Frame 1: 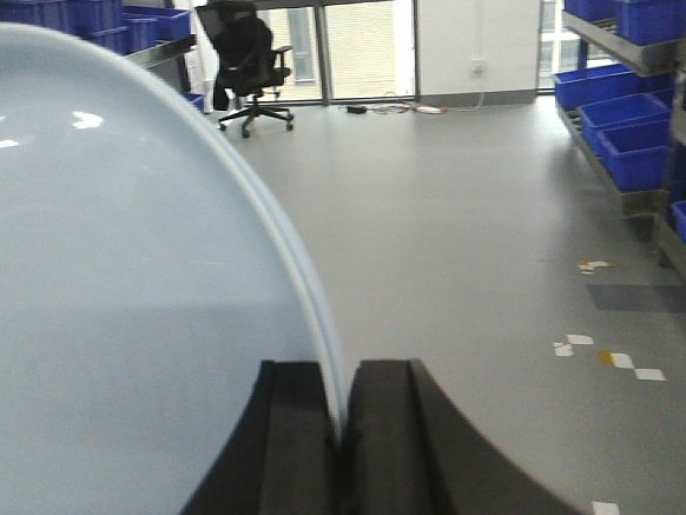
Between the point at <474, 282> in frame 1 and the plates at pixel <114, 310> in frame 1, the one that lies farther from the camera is the point at <474, 282> in frame 1.
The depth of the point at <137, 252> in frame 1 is 5.6 in.
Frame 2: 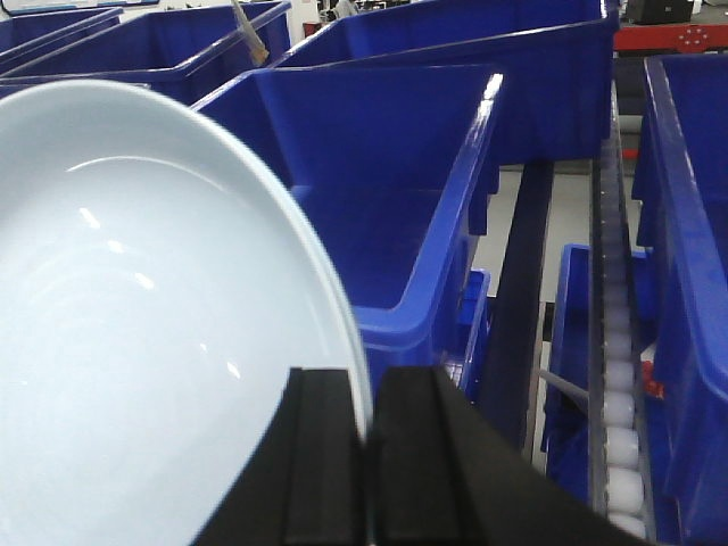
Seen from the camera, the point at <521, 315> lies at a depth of 20.7 in.
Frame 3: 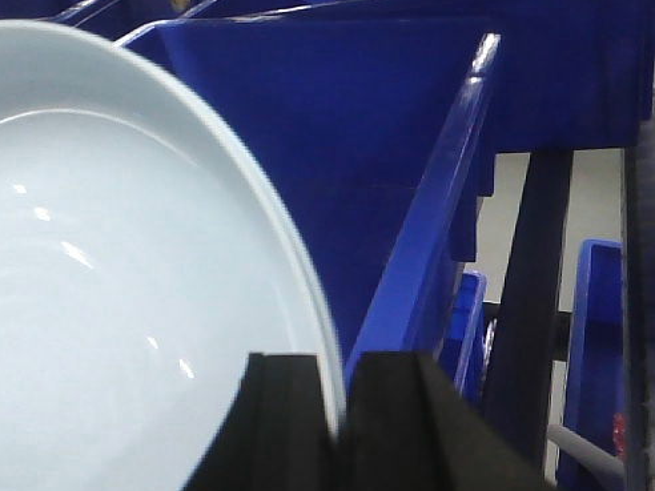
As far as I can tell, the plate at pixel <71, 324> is 7.0 in from the camera.
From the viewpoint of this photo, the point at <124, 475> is 6.6 in away.
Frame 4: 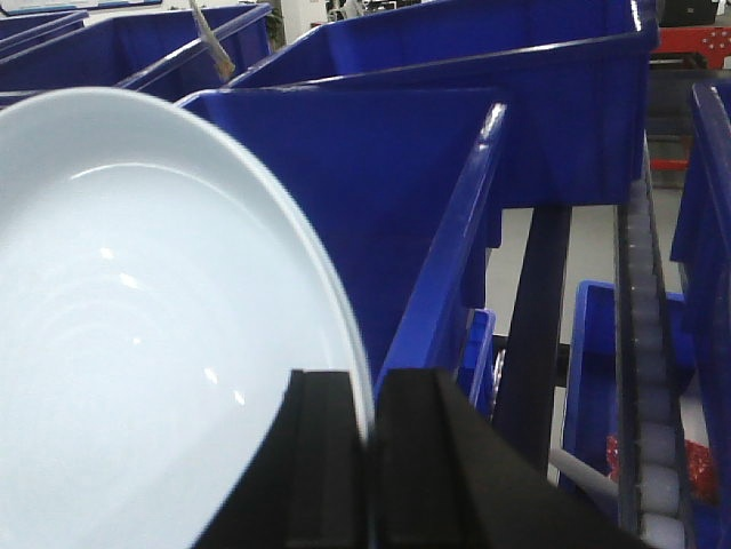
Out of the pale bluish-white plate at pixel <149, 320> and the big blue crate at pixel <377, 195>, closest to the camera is the pale bluish-white plate.
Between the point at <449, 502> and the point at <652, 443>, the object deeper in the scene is the point at <652, 443>.
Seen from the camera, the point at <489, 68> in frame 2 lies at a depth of 26.5 in.
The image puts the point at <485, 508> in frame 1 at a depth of 2.8 in.
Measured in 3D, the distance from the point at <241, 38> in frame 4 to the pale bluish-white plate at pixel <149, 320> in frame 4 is 34.9 in.
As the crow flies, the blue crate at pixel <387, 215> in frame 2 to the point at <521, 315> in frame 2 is 10.8 in.
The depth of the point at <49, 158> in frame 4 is 6.6 in.
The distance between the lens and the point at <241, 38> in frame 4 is 37.8 in.
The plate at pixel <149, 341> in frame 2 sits 6.8 in from the camera.
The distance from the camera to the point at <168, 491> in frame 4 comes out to 6.4 in.
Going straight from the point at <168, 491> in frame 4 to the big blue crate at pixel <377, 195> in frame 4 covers 19.4 in.
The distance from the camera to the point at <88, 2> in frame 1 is 104.2 in.
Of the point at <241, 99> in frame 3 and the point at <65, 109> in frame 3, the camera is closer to the point at <65, 109> in frame 3.
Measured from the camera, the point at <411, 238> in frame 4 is 25.4 in away.
